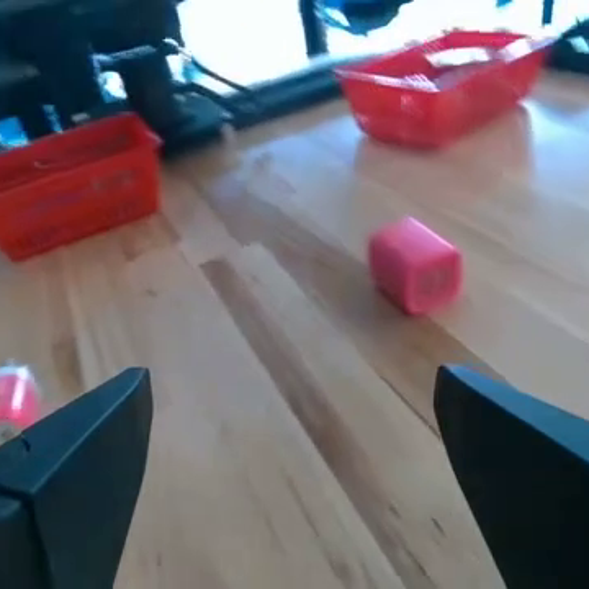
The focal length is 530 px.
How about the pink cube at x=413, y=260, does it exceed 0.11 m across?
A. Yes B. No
B. No
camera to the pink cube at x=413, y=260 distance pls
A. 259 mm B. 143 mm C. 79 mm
A. 259 mm
